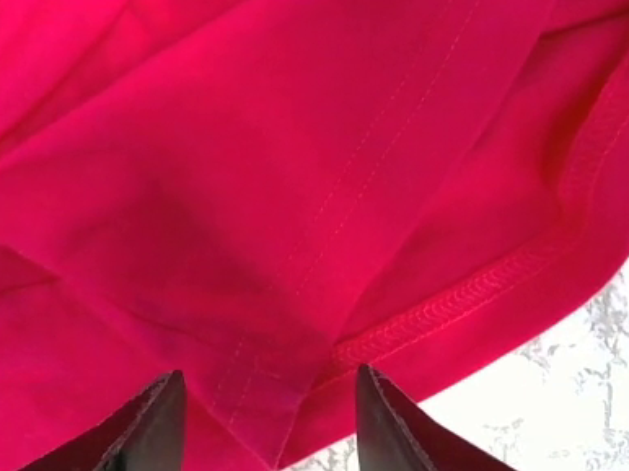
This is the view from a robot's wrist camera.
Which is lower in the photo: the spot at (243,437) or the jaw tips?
The spot at (243,437) is lower in the photo.
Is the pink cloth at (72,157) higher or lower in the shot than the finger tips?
In the shot, the pink cloth at (72,157) appears higher than the finger tips.
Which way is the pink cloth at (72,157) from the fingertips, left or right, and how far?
Estimate: 4.5 centimetres left.
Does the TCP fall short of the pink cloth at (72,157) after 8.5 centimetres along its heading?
no
